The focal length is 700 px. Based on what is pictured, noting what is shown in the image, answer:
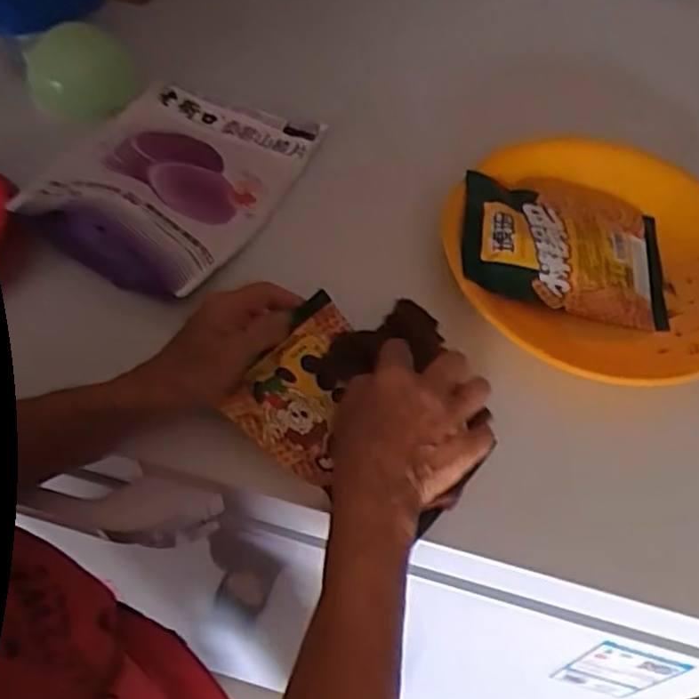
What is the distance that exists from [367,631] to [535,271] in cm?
31.1

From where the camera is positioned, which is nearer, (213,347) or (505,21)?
(213,347)

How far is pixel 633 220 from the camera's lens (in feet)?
1.98

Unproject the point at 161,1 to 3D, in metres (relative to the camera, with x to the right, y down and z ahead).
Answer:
(-0.279, -0.516, 1.045)

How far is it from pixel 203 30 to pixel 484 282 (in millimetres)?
777

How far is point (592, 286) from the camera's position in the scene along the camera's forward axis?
555 mm

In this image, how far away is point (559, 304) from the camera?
21.71 inches

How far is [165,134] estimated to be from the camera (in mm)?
640

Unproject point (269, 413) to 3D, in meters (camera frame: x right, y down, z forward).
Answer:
(-0.054, 0.043, 0.469)

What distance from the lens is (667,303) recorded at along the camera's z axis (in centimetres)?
57.7

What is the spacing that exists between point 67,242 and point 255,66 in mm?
743

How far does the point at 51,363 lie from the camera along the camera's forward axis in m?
0.57

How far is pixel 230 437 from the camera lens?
1.505ft

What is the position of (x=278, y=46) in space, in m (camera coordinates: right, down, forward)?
(-0.115, -0.492, 1.145)

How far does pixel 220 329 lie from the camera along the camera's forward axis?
1.500 ft

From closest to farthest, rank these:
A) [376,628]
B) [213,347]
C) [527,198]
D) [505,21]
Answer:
[376,628] < [213,347] < [527,198] < [505,21]

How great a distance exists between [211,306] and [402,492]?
0.18 m

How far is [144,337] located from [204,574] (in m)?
0.45

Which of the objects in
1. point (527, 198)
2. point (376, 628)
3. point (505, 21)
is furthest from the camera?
point (505, 21)

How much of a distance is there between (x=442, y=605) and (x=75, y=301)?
26.23 inches

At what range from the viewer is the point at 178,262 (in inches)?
20.90

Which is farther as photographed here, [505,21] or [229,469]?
[505,21]

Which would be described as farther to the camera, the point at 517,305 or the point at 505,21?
the point at 505,21
